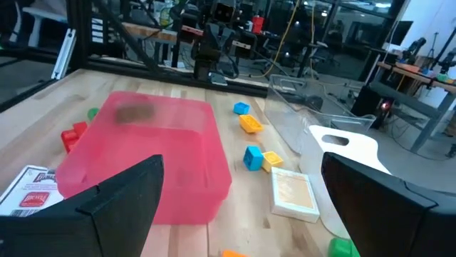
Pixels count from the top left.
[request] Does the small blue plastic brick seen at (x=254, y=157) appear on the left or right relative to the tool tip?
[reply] Right.
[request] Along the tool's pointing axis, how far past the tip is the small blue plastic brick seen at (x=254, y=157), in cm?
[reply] Around 26.4 cm.
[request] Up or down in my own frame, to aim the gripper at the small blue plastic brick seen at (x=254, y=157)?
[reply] Down.
